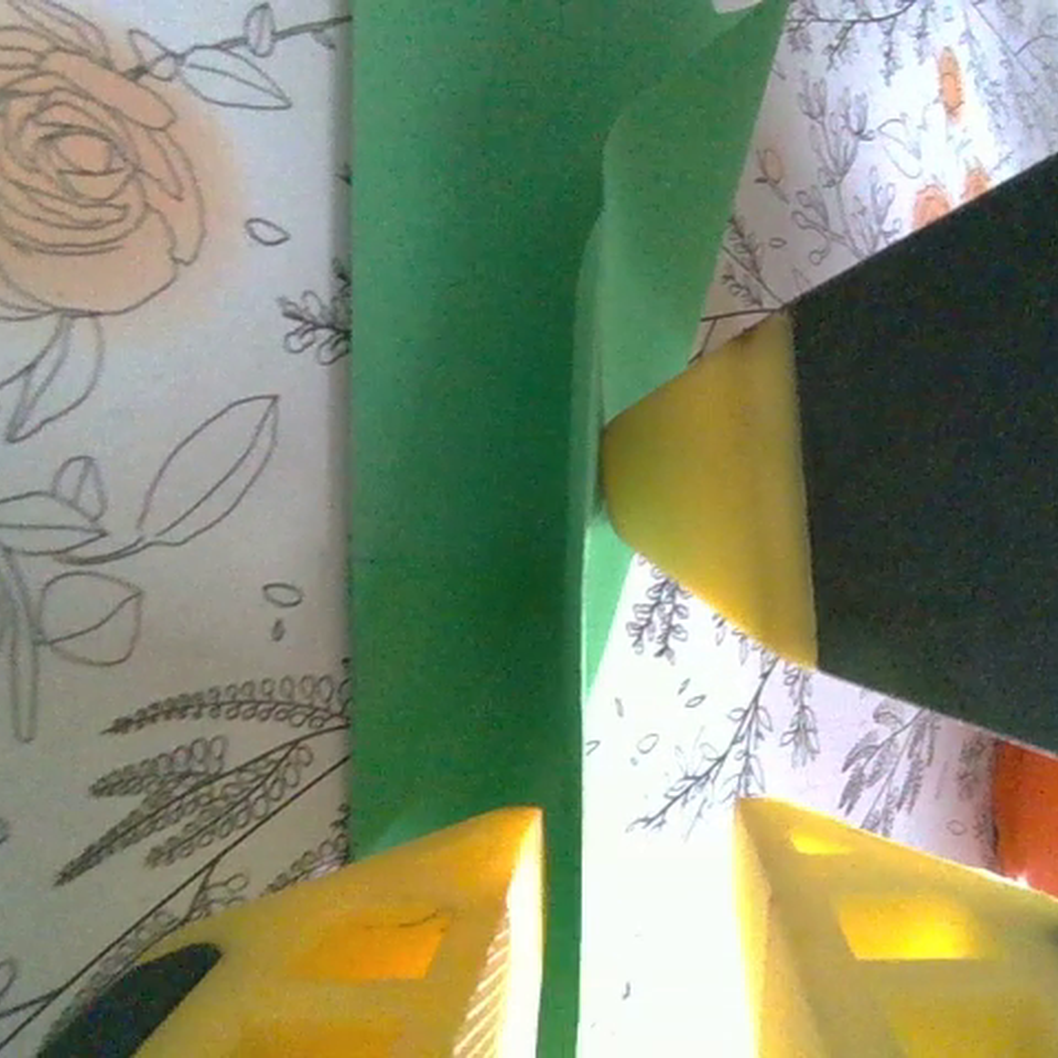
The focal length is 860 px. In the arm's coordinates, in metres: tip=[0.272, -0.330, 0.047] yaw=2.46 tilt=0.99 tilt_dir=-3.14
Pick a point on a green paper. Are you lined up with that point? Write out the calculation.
Green paper: at (488, 100)
Going straight down, the gripper lands at: (474, 809)
Offset right in the picture ≈ -0.001 m
Offset up in the picture ≈ 0.097 m
Picture right, in the arm's axes = (cos(yaw), sin(yaw)) = (cos(2.46), sin(2.46)) = (-0.777, 0.630)
Picture up, in the arm's axes = (-sin(yaw), cos(yaw)) = (-0.630, -0.777)
Move = offset right × picture right + offset up × picture up = -0.001 × (-0.777, 0.630) + 0.097 × (-0.630, -0.777) = (-0.060, -0.076) m
New position = tip + move = (0.272, -0.330) + (-0.060, -0.076) = (0.212, -0.406) m
Length of the move = √((-0.060)² + (-0.076)²) = 0.097 m
Lined up (within 0.02 m)? 0.097 ≥ 0.02, so no
